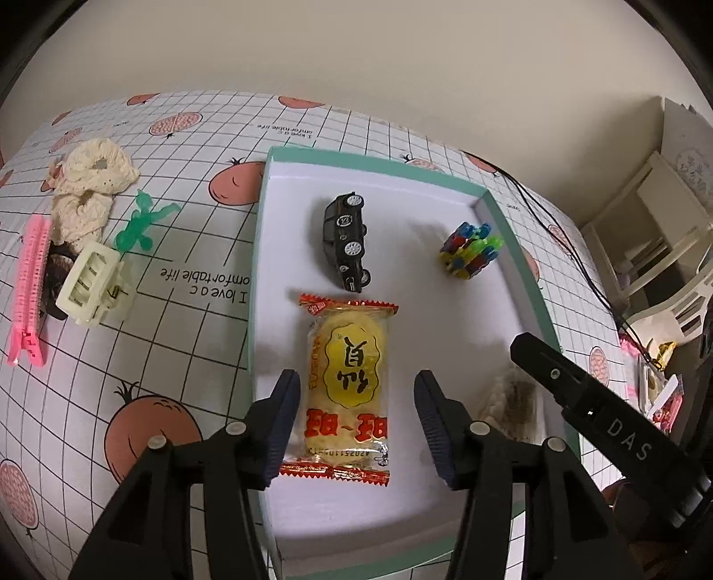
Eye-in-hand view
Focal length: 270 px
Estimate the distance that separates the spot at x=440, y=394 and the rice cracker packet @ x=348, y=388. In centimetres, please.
Looks like 4.8 centimetres.

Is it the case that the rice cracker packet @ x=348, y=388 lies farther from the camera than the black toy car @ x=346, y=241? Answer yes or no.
No

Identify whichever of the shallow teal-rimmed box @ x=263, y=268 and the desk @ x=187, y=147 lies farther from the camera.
The desk is deeper.

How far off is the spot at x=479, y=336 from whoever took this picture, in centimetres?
Close to 19.8 centimetres.

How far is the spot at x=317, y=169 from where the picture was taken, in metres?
The depth is 0.219 metres.

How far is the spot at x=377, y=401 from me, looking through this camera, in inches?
Close to 5.0 inches.

